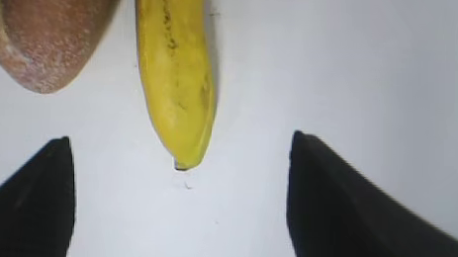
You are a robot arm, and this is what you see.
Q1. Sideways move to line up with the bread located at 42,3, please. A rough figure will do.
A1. 6cm left

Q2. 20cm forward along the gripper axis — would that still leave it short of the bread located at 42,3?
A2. Nope

